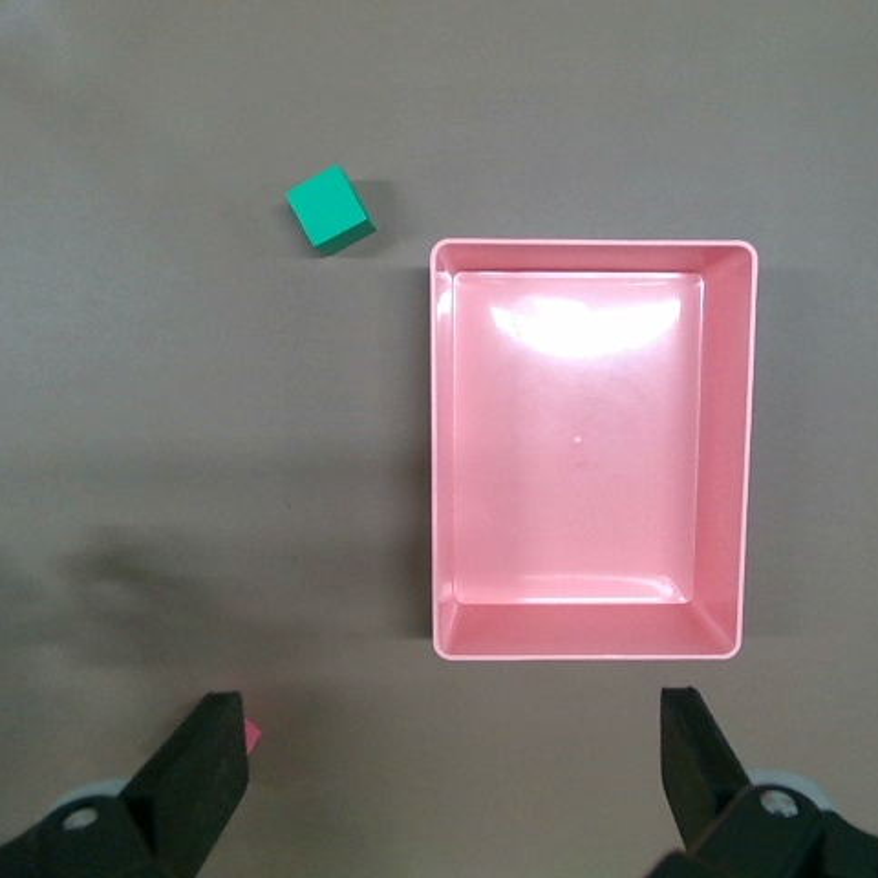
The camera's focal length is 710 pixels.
The horizontal and vertical correction to target the pink bin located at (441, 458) is 3.1 centimetres left and 0.1 centimetres up.
Along the tool axis, the pink bin sits beyond the tool tip by 39.7 centimetres.
